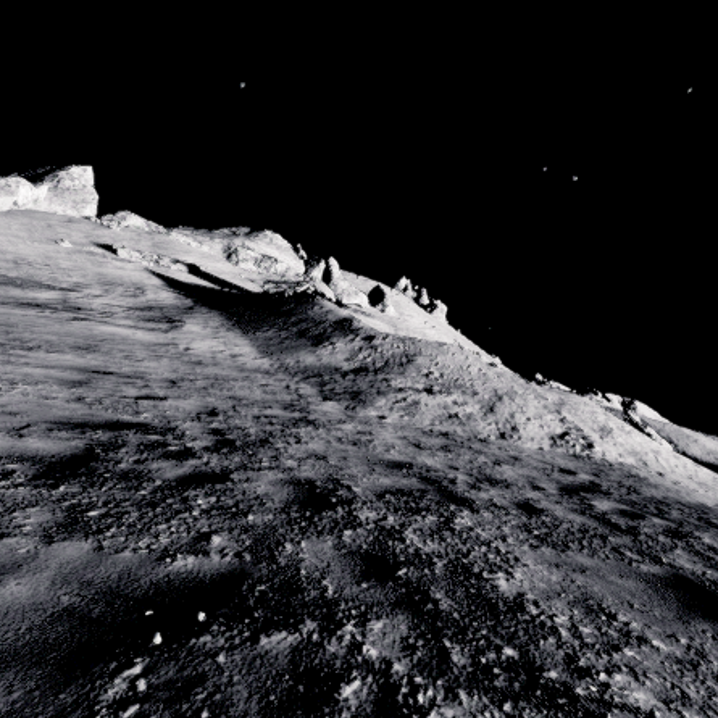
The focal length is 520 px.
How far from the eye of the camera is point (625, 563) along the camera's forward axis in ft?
15.9

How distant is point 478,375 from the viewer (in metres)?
22.3

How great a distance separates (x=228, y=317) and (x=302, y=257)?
3472cm

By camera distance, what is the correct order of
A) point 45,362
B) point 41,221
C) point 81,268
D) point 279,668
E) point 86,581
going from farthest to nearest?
point 41,221 > point 81,268 > point 45,362 > point 86,581 > point 279,668

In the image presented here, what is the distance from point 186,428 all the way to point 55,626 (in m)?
4.78

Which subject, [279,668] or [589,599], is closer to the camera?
[279,668]

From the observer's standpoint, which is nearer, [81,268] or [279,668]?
[279,668]

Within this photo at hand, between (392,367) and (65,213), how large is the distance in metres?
38.4

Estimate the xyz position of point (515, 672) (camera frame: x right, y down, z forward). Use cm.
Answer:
(69, 141, 240)

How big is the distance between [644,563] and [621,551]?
1.12ft

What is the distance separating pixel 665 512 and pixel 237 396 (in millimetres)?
8083

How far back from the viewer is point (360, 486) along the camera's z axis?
5588 millimetres

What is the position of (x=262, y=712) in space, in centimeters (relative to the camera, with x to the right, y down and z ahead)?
(-35, 124, 179)

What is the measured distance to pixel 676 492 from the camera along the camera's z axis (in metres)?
13.1

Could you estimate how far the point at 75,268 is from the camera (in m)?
27.8

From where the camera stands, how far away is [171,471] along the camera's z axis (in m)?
4.66

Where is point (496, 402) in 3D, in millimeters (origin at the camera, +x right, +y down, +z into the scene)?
(4819, 1573, 19121)

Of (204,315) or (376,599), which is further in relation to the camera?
(204,315)

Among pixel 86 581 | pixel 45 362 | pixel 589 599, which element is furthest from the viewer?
pixel 45 362

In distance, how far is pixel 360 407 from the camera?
13.5 meters

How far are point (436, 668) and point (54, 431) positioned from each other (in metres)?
4.43

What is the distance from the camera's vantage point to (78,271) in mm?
27363

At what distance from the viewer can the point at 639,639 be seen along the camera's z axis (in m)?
3.11
